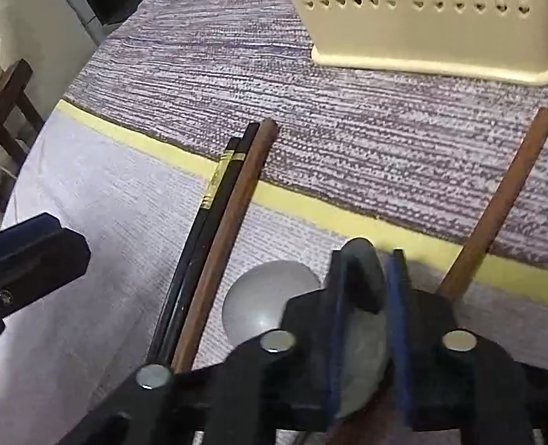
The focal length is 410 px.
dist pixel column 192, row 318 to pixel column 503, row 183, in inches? roughly 5.0 inches
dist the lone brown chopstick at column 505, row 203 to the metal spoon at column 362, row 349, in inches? roughly 2.7 inches
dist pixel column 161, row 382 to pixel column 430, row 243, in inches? roughly 3.8 inches
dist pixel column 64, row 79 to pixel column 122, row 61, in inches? roughly 31.6 inches
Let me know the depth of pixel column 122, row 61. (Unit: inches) It's 13.5 inches away.
